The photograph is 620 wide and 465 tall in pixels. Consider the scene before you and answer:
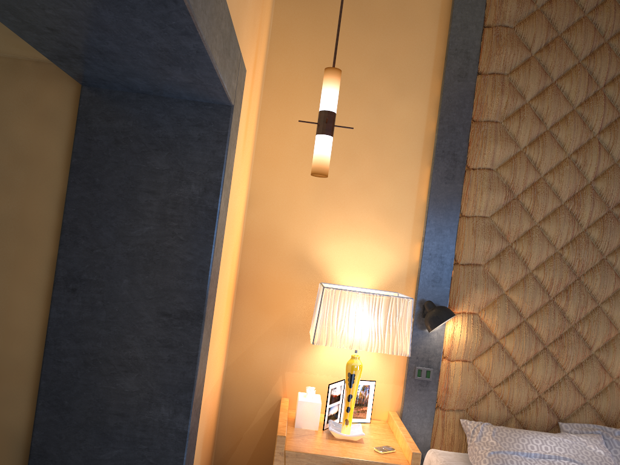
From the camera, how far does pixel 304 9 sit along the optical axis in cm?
333

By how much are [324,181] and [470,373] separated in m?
1.45

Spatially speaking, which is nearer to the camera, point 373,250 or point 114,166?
point 114,166

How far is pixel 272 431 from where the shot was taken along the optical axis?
3278 mm

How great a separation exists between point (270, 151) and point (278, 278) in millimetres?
785

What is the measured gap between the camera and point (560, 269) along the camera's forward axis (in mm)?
3234

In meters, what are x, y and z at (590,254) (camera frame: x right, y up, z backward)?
(1.69, -0.07, -3.24)

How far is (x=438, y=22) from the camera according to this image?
3349 mm

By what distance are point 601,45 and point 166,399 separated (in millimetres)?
3221

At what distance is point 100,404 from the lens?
203 cm

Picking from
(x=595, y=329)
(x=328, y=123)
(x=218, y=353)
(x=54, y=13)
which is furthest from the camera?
(x=595, y=329)

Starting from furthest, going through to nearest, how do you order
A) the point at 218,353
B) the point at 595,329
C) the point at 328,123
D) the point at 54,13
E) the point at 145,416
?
the point at 595,329
the point at 218,353
the point at 328,123
the point at 145,416
the point at 54,13

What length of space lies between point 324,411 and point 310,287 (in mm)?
760

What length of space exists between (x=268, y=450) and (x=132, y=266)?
1.75 metres

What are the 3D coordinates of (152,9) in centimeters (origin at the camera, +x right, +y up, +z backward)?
(-38, 56, -128)

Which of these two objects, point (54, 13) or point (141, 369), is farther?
point (141, 369)

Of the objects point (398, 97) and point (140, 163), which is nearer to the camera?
point (140, 163)

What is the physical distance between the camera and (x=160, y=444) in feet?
6.67

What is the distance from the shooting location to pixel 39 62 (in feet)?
6.86

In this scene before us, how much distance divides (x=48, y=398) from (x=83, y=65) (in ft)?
4.03

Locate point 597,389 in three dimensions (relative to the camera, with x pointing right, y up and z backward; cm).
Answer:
(174, -88, -324)

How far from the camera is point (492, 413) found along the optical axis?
126 inches

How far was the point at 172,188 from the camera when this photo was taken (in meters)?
2.05
